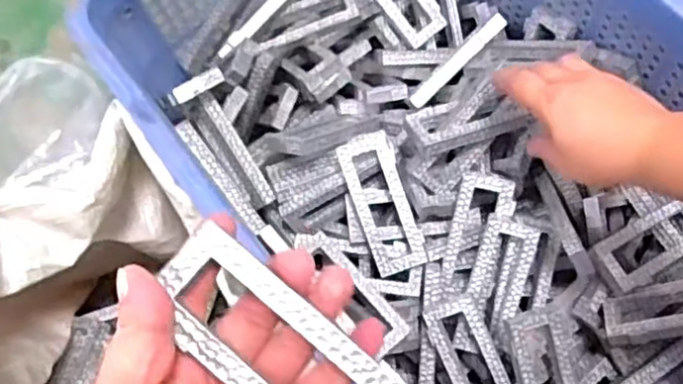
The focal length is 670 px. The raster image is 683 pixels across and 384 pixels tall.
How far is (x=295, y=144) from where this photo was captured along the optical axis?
0.563 meters

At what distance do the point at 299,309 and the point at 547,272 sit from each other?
33.7 centimetres

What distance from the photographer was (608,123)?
1.315 feet

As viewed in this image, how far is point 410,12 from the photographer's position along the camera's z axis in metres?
0.664

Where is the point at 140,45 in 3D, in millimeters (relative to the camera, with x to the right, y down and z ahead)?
(-171, -125, 587)

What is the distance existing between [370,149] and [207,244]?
297 millimetres

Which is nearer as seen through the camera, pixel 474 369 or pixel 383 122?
pixel 474 369

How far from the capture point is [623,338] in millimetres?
478

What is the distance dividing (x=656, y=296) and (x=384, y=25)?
1.135 feet

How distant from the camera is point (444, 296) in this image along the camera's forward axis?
0.538m

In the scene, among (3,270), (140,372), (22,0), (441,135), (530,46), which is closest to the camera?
(140,372)

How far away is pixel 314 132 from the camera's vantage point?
592 mm

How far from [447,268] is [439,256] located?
0.039 ft

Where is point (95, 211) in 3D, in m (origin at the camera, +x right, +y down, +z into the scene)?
(-0.173, 0.014, 0.487)

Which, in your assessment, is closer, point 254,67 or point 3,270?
point 3,270

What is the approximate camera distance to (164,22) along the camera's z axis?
59.0cm

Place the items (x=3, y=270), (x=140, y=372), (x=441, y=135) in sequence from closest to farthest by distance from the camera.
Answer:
(x=140, y=372) < (x=3, y=270) < (x=441, y=135)

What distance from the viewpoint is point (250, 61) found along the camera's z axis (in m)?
0.603

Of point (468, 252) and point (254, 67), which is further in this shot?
point (254, 67)

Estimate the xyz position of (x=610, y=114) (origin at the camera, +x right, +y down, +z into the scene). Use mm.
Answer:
(164, -47, 402)

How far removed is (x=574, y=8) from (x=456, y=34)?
5.49 inches

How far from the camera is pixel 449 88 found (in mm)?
614

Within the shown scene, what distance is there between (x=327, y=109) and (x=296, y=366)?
1.328 ft
